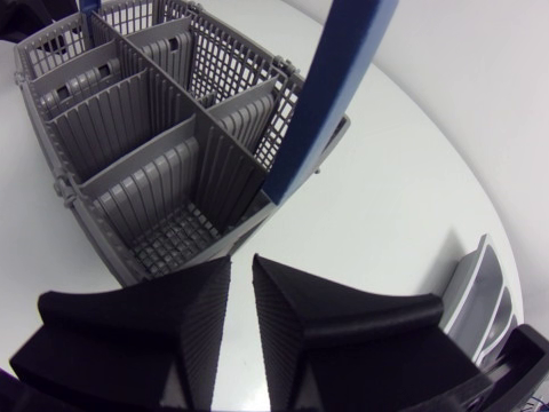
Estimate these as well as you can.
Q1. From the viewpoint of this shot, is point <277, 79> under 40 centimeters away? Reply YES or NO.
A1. YES

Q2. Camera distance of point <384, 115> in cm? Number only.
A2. 38.8

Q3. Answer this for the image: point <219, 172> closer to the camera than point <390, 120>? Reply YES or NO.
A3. YES

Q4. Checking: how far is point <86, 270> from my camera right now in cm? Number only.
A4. 16.6

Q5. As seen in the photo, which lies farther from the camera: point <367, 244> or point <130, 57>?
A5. point <367, 244>

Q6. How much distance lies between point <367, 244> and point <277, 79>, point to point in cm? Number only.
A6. 19.0

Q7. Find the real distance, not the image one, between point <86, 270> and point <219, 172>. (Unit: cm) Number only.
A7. 13.8

